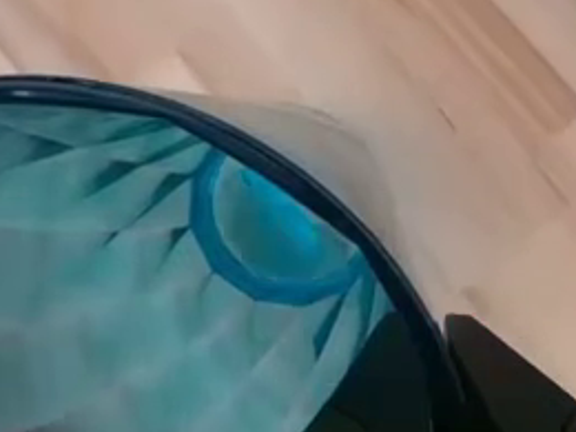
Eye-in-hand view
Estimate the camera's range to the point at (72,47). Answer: around 262 mm
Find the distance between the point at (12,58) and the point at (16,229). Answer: around 147 mm
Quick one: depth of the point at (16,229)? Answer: around 140 mm
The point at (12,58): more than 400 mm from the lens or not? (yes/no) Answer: no
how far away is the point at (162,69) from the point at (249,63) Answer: around 31 mm
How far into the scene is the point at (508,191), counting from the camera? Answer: around 233 mm
